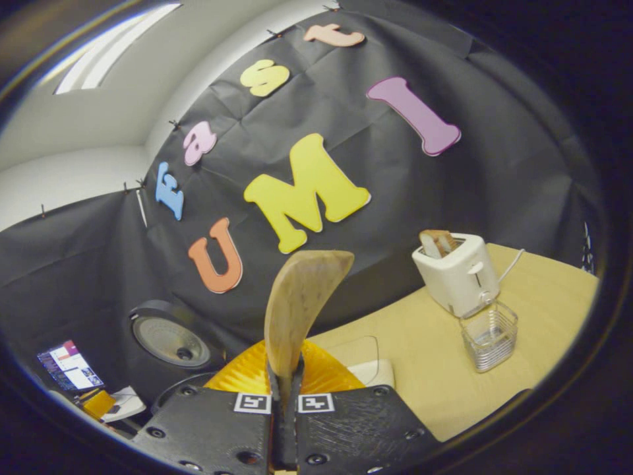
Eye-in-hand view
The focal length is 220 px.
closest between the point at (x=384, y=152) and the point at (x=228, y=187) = The point at (x=384, y=152)
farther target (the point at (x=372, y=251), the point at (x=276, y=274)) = The point at (x=276, y=274)
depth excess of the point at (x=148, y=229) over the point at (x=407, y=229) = 44.7 cm
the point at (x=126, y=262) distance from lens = 87.5 cm
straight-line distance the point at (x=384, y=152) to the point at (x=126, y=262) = 137.7 cm
